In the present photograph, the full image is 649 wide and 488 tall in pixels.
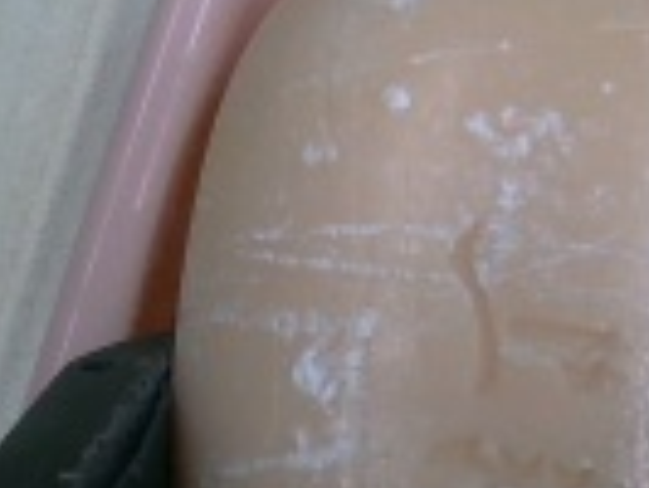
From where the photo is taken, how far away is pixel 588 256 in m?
0.073

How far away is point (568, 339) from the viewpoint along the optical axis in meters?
0.072

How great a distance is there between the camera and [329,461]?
7.4 centimetres

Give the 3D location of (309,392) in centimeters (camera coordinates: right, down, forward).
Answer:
(-0.1, 1.1, 7.5)

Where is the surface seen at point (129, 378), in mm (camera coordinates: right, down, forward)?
(-15, 11, 84)

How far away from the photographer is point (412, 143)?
0.251ft

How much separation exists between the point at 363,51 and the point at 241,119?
0.039 ft

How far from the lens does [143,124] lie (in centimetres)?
11.2

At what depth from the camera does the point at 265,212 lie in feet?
0.262

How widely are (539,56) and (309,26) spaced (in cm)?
1.8

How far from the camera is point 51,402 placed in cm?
8.2

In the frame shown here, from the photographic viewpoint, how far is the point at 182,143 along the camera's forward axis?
112 millimetres

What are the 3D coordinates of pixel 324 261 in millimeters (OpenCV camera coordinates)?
(0, 1, 76)

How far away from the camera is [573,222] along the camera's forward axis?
7.4 centimetres

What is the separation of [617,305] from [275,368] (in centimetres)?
2.5

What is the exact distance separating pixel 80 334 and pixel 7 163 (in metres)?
0.039

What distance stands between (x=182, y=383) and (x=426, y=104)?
2.8 cm
